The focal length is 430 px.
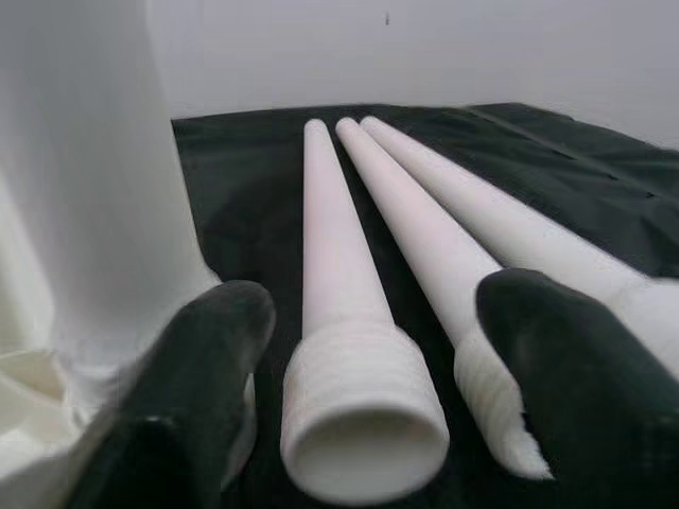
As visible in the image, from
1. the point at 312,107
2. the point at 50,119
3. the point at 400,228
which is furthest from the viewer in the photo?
the point at 312,107

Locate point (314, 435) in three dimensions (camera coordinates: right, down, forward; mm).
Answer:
(-5, 38, 88)

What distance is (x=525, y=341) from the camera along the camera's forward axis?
7.8 centimetres

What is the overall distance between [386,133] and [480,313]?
0.915 ft

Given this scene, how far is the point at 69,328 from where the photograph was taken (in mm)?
91

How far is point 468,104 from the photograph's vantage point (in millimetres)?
586

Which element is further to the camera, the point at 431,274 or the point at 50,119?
the point at 431,274

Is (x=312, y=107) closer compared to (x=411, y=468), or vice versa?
(x=411, y=468)

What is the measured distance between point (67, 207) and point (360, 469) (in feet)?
0.259

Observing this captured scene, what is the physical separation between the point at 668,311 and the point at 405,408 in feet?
0.248

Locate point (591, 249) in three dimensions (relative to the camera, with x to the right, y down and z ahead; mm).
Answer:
(100, 1, 170)

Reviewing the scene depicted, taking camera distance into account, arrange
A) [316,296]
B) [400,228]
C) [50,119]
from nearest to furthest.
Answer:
1. [50,119]
2. [316,296]
3. [400,228]

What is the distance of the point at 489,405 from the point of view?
0.103 metres

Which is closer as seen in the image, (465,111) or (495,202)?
(495,202)

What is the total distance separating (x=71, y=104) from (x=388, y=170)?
214mm

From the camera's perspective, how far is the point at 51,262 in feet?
0.282

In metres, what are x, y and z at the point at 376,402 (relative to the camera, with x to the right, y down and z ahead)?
(0.008, 0.032, 0.089)

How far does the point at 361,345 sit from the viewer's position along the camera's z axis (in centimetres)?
10.5

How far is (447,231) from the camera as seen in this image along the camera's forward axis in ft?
0.640

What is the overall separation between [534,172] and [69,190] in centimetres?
36.0

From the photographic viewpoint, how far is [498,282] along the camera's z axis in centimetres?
9.3

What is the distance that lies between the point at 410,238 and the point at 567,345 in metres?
0.137

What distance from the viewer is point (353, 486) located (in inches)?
3.64
